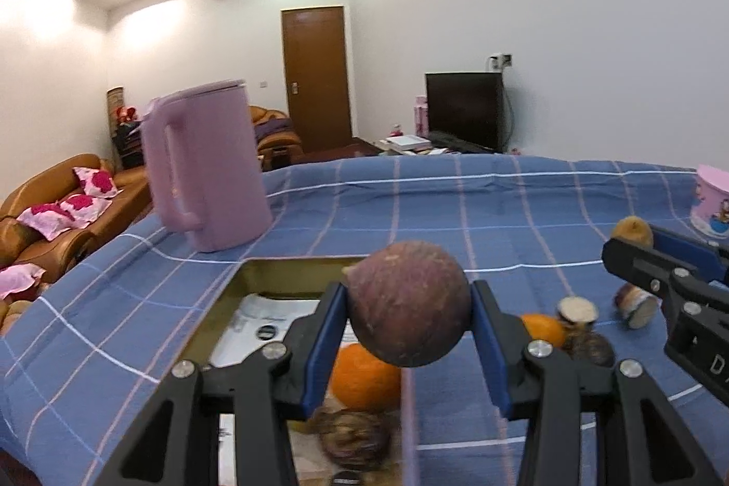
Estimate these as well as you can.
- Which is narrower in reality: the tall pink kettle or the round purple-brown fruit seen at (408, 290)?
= round purple-brown fruit
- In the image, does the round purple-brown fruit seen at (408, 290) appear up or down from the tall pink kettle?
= down
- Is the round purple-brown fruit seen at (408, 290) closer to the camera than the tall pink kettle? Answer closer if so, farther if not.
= closer
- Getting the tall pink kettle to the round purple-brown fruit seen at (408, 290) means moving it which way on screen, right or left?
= right
